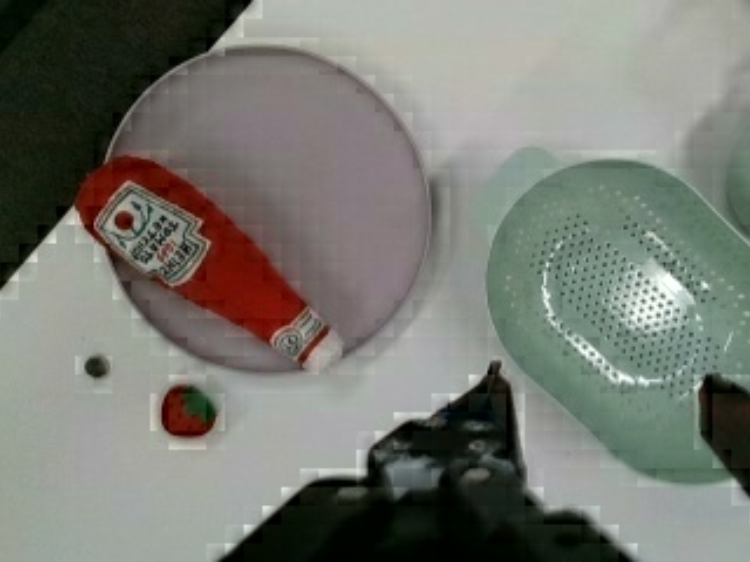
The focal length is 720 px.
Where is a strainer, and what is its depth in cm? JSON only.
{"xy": [648, 310], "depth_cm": 52.6}
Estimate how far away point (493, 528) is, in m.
0.089
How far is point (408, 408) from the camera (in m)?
0.564
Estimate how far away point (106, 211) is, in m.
0.484
